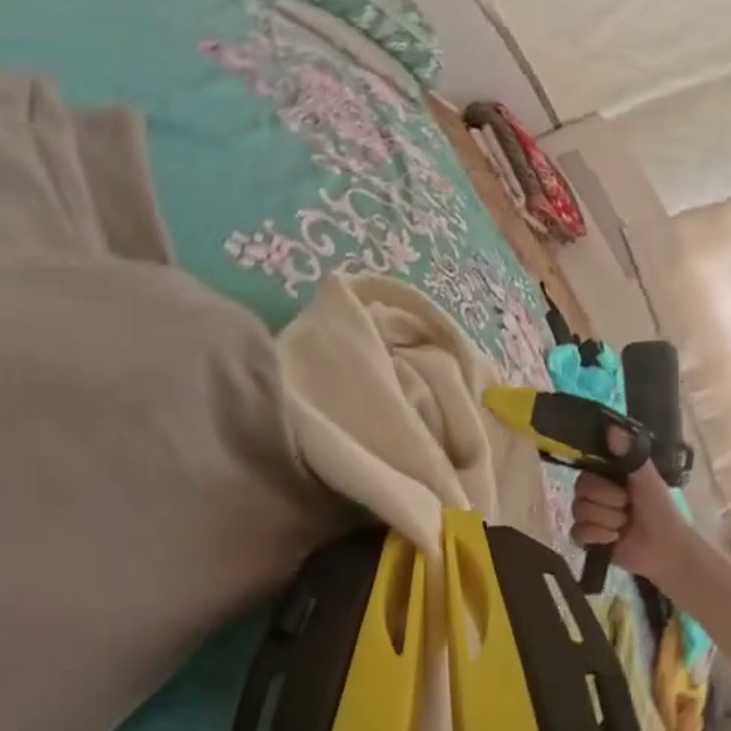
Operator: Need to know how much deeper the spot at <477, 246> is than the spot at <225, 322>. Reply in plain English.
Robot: Relative to the camera, the spot at <477, 246> is deeper than the spot at <225, 322> by 485mm.
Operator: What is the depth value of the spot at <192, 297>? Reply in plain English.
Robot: Looking through the camera, the spot at <192, 297> is about 139mm away.
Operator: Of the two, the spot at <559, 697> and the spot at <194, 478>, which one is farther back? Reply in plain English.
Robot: Looking at the spot at <559, 697> and the spot at <194, 478>, the one further back is the spot at <194, 478>.
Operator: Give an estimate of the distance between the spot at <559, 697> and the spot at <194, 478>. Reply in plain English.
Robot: Taking depth into account, the spot at <559, 697> and the spot at <194, 478> are 106mm apart.
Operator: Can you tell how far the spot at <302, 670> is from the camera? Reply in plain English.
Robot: Measured from the camera, the spot at <302, 670> is 63mm away.
